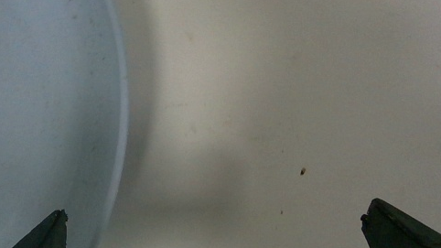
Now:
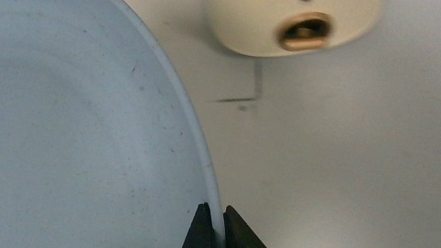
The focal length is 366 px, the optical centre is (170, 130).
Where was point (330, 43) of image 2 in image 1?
out of view
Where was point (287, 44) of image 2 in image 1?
out of view
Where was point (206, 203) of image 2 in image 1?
on the gripper
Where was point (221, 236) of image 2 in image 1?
on the gripper
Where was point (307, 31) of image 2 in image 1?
out of view
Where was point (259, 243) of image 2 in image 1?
on the gripper
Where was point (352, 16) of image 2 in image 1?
out of view
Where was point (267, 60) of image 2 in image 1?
out of view
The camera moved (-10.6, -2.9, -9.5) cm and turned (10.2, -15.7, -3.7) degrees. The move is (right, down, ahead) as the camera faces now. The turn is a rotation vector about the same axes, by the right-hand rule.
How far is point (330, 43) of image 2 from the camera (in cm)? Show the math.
Match in image 1: out of view, so can't triangulate
Depth: about 26.1 cm
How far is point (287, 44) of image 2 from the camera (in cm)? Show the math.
Match in image 1: out of view, so can't triangulate
Depth: about 24.9 cm
